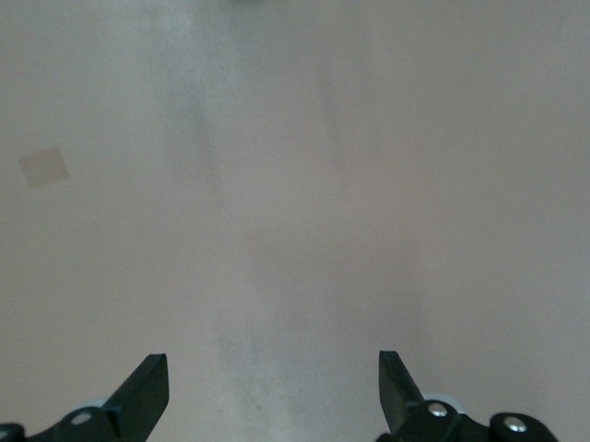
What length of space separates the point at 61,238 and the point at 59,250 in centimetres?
1.0

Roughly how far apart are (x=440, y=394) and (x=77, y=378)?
30.7 cm

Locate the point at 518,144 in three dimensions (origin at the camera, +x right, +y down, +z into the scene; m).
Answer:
(0.185, -0.068, 0.297)

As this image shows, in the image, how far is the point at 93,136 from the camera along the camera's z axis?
10.32 inches

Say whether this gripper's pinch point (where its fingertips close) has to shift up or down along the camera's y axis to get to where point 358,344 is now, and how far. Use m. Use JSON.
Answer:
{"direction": "down", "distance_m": 0.040}

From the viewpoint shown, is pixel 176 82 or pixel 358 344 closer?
pixel 176 82

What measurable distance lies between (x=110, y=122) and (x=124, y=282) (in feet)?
0.40

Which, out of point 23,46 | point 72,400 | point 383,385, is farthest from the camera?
point 72,400

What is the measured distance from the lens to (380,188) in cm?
29.0

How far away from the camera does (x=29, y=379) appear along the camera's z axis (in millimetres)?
278

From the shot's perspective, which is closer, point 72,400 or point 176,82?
point 176,82

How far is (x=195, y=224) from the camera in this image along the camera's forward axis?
0.28 metres

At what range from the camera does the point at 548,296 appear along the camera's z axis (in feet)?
1.04

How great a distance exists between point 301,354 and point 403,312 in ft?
0.31

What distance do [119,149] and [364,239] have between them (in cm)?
20.2

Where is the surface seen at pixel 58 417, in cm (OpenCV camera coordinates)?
(-19.2, 15.5, 28.5)

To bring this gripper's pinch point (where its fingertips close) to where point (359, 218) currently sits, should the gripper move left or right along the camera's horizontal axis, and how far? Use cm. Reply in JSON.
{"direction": "right", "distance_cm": 6.1}

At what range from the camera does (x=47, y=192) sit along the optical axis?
264 millimetres

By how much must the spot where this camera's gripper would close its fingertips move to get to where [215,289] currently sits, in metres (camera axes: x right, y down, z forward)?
(-0.056, -0.010, 0.122)

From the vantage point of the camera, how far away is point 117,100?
26.1cm

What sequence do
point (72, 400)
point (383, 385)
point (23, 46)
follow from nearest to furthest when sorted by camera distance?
point (383, 385)
point (23, 46)
point (72, 400)

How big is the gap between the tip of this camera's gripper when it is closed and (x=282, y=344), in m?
0.14

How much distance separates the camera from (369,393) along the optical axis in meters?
0.31

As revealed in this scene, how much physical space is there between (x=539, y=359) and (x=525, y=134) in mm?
203

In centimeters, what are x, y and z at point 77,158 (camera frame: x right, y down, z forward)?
(-16.3, -4.9, 26.3)

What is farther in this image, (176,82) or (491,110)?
(491,110)

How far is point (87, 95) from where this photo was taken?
0.26 meters
